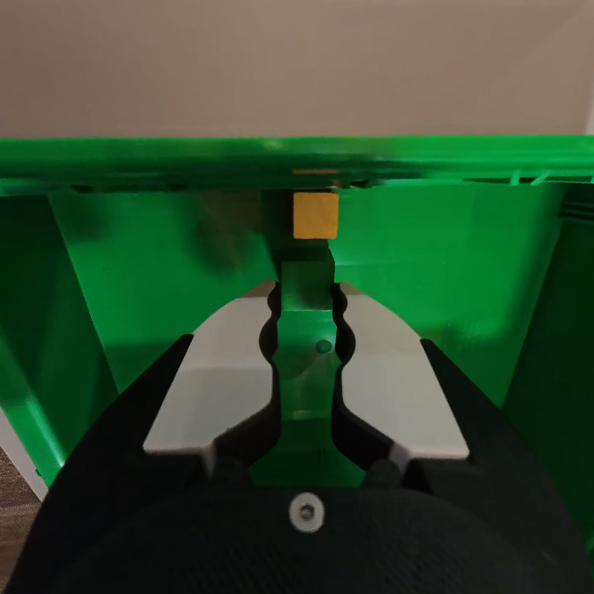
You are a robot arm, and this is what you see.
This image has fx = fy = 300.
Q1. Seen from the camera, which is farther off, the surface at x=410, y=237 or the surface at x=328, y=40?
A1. the surface at x=410, y=237

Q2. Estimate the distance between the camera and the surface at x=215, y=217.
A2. 15.5 cm

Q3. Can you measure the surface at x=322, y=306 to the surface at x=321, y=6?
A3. 12.4 cm

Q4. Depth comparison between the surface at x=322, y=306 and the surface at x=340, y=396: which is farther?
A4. the surface at x=322, y=306

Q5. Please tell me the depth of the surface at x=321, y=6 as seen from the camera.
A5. 12.5 cm

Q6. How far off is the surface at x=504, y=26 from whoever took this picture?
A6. 12.9 cm

